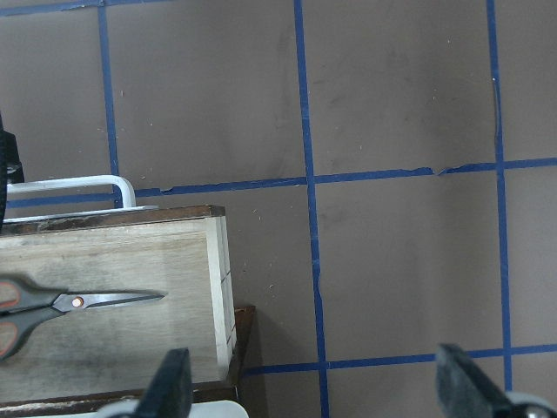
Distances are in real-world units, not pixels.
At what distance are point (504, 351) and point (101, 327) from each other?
48.4 cm

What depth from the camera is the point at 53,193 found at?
511mm

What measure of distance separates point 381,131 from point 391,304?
219mm

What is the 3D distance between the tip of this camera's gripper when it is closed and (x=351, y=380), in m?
0.41

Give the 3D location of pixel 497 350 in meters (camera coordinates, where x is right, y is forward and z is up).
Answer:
(0.282, 0.521, -0.181)

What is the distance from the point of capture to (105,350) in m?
0.37

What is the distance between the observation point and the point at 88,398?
0.31 meters

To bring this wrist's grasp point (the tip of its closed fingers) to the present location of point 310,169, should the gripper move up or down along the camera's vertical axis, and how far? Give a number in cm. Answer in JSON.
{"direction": "up", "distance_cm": 10.9}

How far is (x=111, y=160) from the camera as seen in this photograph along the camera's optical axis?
50.9 cm

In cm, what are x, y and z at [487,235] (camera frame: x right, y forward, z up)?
(26.4, 51.2, -3.2)

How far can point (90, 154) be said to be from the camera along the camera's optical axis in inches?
20.04

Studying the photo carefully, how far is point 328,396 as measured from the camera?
526 mm

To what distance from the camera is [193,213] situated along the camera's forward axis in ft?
1.16

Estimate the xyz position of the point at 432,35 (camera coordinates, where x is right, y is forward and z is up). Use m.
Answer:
(0.188, 0.498, 0.216)

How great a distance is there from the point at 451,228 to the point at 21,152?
552 millimetres

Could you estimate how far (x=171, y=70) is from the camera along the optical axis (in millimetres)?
502

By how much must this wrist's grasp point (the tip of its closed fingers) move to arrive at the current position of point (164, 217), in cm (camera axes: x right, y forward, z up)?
(-11.2, 19.3, 5.2)

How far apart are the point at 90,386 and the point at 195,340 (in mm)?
105

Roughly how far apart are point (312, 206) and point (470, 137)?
215 millimetres

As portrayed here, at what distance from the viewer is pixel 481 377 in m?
0.12

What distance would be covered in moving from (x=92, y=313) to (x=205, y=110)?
270mm

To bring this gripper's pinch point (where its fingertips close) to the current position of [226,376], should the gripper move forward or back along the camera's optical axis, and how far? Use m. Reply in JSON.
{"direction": "forward", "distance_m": 0.164}
